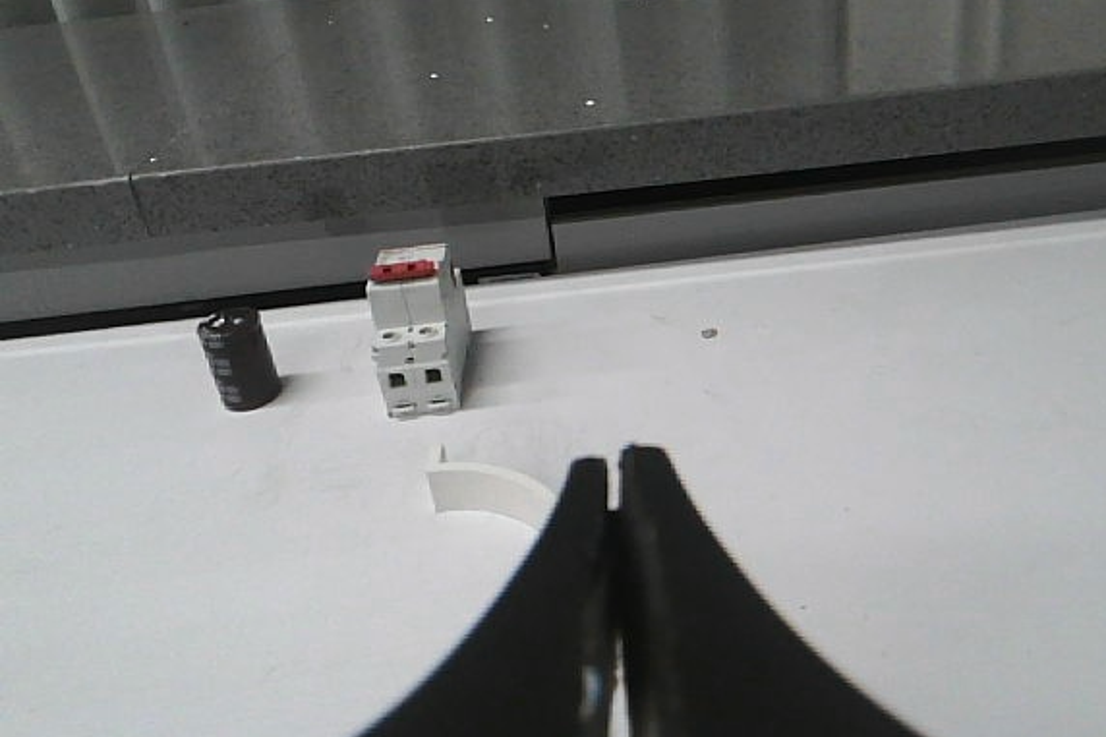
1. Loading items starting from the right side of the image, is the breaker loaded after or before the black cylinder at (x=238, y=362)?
before
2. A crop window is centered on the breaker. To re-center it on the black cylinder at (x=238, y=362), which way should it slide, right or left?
left
